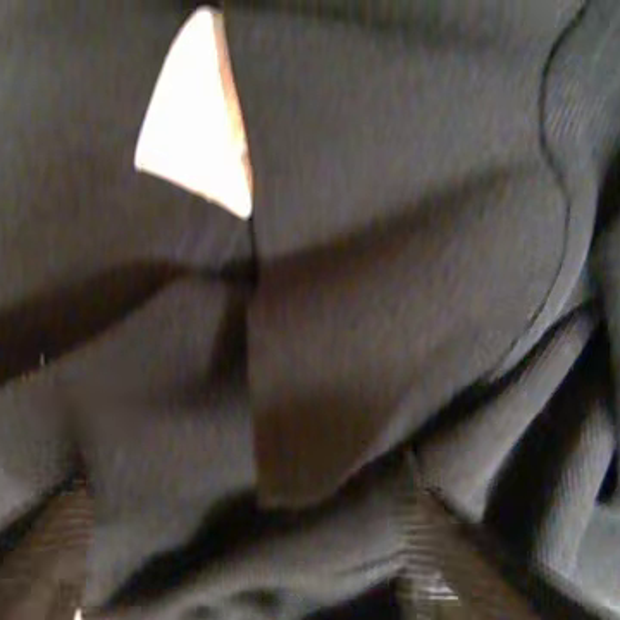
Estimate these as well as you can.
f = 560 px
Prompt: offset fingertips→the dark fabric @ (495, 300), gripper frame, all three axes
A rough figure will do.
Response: Right by 5 cm; up by 3 cm; forward by 2 cm.

